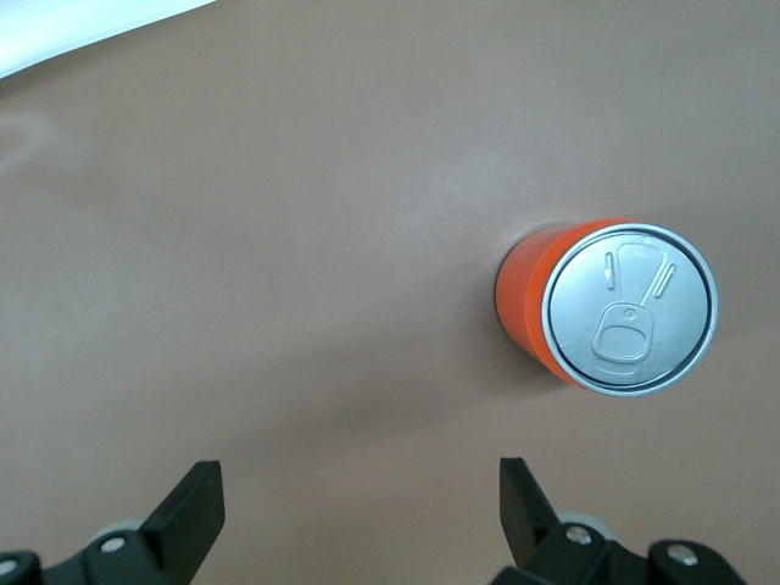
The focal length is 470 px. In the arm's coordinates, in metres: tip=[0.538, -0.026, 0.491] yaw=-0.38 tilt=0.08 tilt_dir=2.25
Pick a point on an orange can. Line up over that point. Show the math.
Orange can: pixel (607, 299)
Where the gripper would land: (408, 310)
Offset right in the picture ≈ 0.197 m
Offset up in the picture ≈ 0.031 m
Picture right, in the arm's axes = (cos(yaw), sin(yaw)) = (cos(-0.38), sin(-0.38)) = (0.929, -0.371)
Picture up, in the arm's axes = (-sin(yaw), cos(yaw)) = (0.371, 0.929)
Move = offset right × picture right + offset up × picture up = 0.197 × (0.929, -0.371) + 0.031 × (0.371, 0.929) = (0.195, -0.044) m
Goal = tip + move = (0.538, -0.026) + (0.195, -0.044) = (0.733, -0.070) m
Distance to move = √(0.195² + (-0.044)²) = 0.200 m
Lined up to begin with (within 0.02 m)? 0.200 ≥ 0.02, so no
